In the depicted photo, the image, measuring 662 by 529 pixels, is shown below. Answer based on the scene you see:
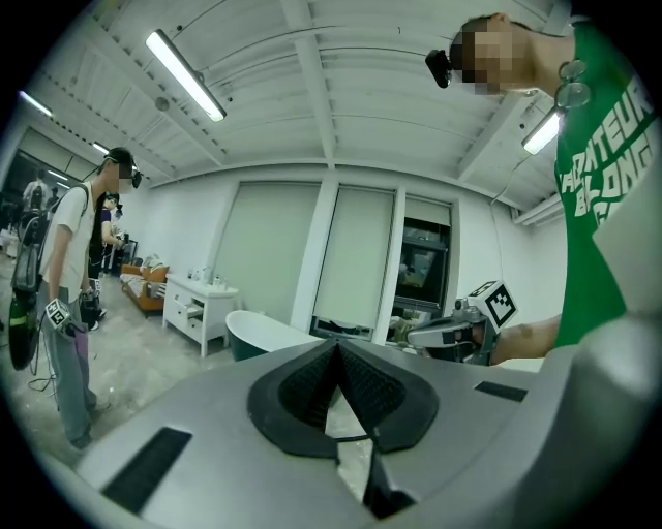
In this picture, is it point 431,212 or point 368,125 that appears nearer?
point 368,125

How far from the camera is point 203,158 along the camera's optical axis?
2.009m

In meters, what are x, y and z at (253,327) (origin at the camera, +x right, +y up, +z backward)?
(-0.822, -0.645, -1.447)

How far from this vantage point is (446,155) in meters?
1.361

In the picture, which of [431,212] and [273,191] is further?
[273,191]

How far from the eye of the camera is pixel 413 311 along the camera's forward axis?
6.117ft

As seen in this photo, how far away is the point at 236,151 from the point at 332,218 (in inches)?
75.31

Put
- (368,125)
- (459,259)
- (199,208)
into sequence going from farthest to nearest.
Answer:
1. (199,208)
2. (459,259)
3. (368,125)

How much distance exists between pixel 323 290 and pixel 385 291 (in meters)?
0.727

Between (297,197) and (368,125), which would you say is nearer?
(368,125)

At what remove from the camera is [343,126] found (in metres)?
1.387

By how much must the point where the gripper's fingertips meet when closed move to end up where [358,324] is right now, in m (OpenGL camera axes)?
(0.279, -0.660, -1.652)

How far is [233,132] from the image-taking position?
4.965 ft

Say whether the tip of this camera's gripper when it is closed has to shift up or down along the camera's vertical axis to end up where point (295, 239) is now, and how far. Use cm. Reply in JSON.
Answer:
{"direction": "up", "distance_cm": 38.9}

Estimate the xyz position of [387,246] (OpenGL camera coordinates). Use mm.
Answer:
(654, 222, -1854)

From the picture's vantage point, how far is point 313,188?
2106mm

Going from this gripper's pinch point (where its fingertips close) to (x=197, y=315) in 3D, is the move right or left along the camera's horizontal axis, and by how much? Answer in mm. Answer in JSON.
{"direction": "left", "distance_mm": 1458}

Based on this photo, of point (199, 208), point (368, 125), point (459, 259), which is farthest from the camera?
point (199, 208)

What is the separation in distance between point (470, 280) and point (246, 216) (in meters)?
3.126

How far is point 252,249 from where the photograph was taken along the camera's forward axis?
2.066m

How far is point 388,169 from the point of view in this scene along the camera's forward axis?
1787 millimetres

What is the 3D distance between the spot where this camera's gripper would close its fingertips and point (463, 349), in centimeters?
22.6

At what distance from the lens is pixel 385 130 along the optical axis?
4.362ft

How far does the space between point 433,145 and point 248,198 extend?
2.645 m

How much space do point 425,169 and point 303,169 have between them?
157.3cm

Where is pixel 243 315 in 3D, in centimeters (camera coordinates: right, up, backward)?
(-91.0, -51.7, -141.1)

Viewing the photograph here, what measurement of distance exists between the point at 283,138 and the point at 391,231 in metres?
1.834
